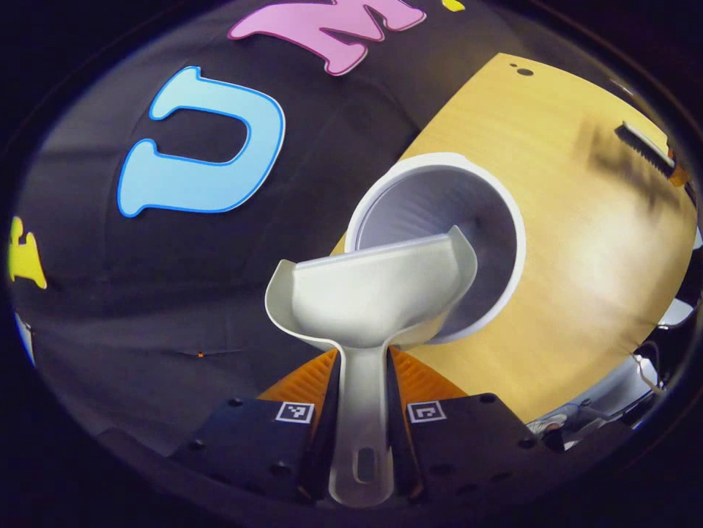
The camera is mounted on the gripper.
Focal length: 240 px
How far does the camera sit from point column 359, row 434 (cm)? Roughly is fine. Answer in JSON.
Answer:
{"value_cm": 8}
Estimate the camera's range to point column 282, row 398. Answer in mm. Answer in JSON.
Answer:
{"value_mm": 84}
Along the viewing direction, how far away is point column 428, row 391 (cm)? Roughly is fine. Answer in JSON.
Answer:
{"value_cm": 9}
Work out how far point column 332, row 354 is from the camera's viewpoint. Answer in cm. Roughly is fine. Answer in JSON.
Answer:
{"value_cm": 13}
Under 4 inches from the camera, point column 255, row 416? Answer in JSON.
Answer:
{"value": true}
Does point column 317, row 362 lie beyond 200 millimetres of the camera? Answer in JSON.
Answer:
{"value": false}
